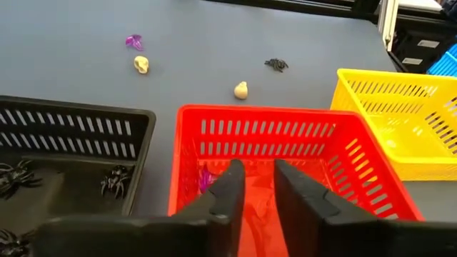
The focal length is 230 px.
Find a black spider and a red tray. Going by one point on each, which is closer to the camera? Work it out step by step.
Black spider: at (275, 64), depth ≈ 32.6 cm
Red tray: at (286, 143), depth ≈ 20.8 cm
Compare the depths: 20.8 < 32.6
Answer: red tray
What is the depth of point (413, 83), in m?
0.253
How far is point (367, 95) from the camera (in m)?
0.258
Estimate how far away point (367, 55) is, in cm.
38.2
